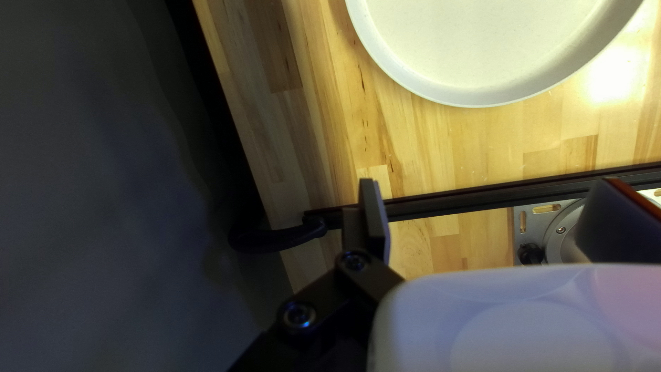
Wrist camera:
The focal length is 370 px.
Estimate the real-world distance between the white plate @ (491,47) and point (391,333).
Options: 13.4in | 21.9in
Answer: 13.4in
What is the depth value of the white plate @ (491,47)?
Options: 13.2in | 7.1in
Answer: 13.2in
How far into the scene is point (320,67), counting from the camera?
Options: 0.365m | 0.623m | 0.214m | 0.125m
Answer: 0.365m
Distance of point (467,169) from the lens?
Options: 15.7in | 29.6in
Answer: 15.7in
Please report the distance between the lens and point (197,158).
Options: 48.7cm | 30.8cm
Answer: 48.7cm
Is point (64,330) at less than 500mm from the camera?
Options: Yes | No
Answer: Yes
